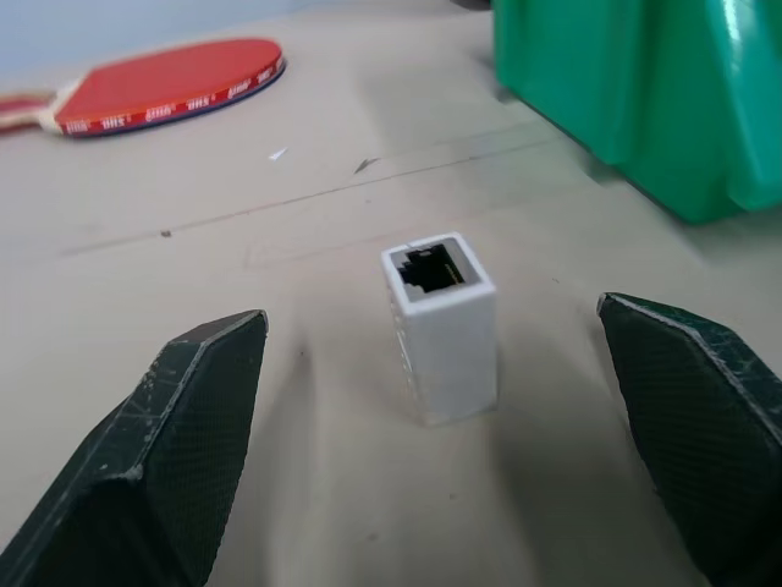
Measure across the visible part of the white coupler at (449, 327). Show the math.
Real size ≈ 3.8 cm
Opposite edges: (431, 237), (467, 416)
Size in the image = √((467 − 431)² + (416 − 237)²) = 183 px
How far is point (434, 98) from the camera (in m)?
0.249
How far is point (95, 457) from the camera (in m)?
0.057
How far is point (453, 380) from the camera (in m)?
0.095
